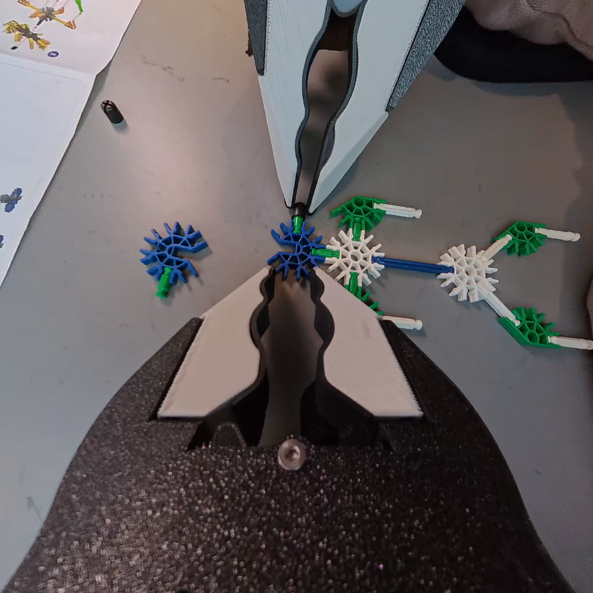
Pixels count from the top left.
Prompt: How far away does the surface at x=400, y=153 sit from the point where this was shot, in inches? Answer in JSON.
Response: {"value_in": 7.2}

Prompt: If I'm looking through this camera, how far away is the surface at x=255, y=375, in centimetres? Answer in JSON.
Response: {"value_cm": 7.3}

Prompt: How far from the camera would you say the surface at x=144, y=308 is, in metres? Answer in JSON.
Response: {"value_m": 0.144}

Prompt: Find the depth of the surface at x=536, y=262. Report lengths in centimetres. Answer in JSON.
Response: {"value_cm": 17.3}

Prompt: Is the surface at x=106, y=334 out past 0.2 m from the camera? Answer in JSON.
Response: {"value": false}

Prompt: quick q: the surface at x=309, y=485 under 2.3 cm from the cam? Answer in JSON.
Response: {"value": false}

